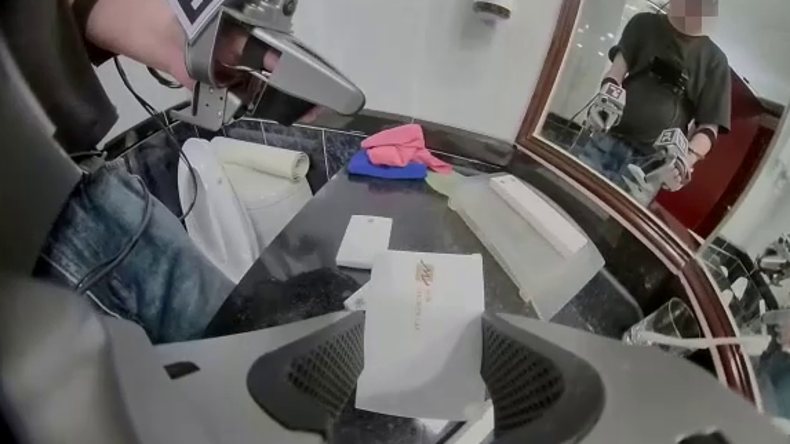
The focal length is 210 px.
Prompt: Can you estimate how wide the narrow white toiletry packet at 368,233 actually is in mm? No need to be exact. Digits only.
Response: 61

Prompt: How far is it from the blue cloth at 359,164 over to the narrow white toiletry packet at 368,233 in mm? No need to be exact. Digits only.
Response: 176

Prompt: Depth comparison between the blue cloth at 359,164 and the narrow white toiletry packet at 368,233: which is farther?
Response: blue cloth

